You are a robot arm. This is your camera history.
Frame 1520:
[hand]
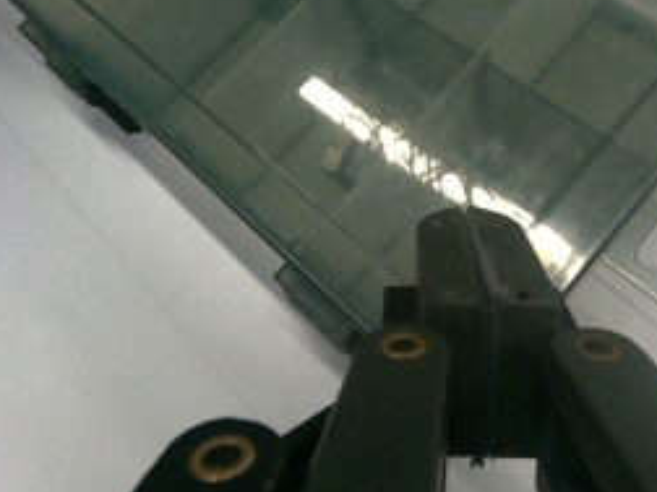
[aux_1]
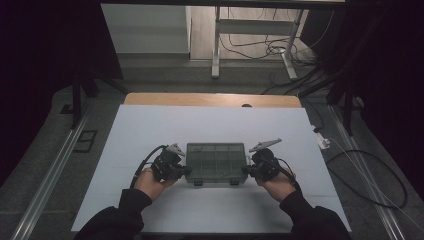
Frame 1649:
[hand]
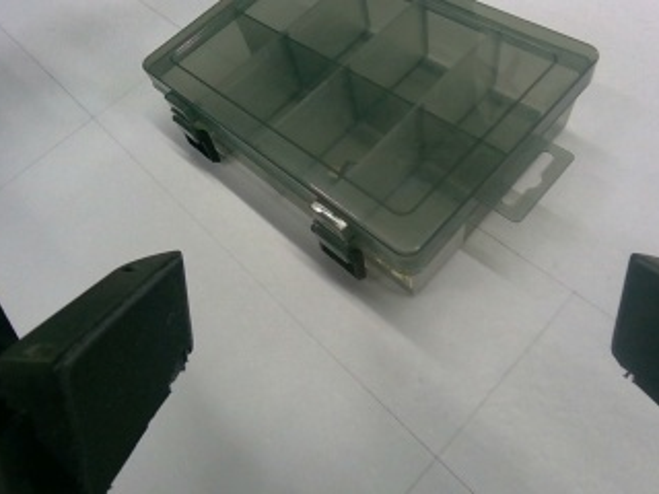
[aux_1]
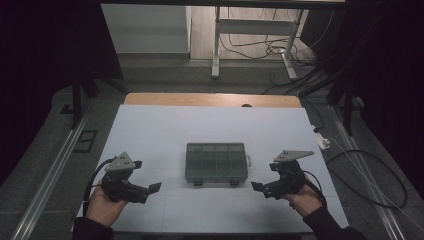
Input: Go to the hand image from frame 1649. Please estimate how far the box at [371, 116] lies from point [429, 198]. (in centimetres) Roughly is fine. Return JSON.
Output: {"result_cm": 9}
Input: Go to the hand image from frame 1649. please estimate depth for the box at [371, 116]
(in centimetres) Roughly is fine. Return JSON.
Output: {"result_cm": 24}
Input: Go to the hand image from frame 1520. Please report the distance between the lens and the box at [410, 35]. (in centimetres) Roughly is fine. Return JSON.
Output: {"result_cm": 15}
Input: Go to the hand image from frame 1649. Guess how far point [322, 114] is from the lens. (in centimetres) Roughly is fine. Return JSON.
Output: {"result_cm": 23}
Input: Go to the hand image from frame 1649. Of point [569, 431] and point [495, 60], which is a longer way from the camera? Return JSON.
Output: {"result": "point [495, 60]"}
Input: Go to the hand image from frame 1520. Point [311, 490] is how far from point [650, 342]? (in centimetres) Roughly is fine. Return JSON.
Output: {"result_cm": 12}
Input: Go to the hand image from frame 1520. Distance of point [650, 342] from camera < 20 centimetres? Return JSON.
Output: {"result": true}
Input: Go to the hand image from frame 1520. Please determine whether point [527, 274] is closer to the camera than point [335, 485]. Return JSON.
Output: {"result": false}
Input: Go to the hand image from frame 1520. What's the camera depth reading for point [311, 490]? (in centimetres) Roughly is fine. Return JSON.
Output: {"result_cm": 5}
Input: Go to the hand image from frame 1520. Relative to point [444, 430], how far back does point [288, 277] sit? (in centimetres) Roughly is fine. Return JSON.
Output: {"result_cm": 7}
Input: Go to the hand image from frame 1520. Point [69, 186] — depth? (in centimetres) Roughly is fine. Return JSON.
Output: {"result_cm": 21}
